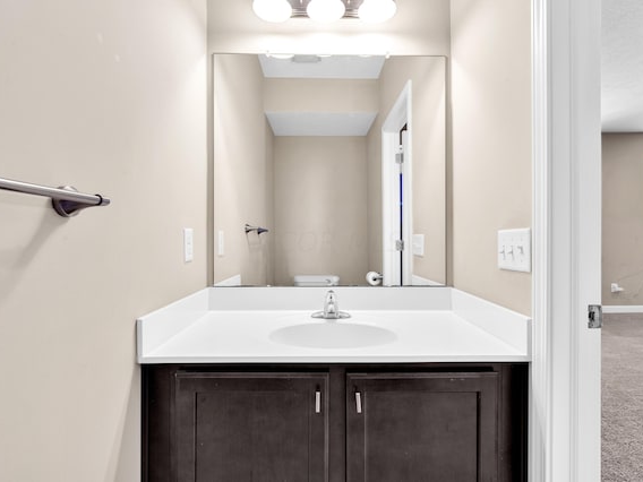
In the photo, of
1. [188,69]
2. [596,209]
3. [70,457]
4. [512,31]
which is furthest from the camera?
[188,69]

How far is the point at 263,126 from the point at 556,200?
1.22 m

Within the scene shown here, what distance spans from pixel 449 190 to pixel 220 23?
3.80 feet

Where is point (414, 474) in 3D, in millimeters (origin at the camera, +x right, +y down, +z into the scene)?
(244, 610, 1112)

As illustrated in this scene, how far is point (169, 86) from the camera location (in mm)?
1318

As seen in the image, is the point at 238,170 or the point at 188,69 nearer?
the point at 188,69

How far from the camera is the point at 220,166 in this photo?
1766mm

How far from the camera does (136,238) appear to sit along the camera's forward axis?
109 cm

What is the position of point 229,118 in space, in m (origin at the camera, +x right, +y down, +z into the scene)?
(-0.38, -0.51, 1.79)

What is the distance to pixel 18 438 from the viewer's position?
686 mm

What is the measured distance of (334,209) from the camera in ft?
6.02

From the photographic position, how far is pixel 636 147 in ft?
18.6

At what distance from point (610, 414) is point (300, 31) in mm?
2618

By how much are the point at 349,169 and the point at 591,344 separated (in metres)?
1.13

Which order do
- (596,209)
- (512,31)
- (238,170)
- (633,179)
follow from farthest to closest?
(633,179) → (238,170) → (512,31) → (596,209)

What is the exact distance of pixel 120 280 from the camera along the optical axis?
1005mm

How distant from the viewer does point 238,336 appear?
52.5 inches

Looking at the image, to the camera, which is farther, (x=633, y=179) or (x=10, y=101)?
(x=633, y=179)

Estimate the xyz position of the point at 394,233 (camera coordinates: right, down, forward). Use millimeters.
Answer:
(316, -32, 1841)

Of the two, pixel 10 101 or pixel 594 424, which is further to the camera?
pixel 594 424

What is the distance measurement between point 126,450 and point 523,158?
1.26 metres

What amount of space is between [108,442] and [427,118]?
158 cm

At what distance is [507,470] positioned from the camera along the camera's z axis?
1119 mm
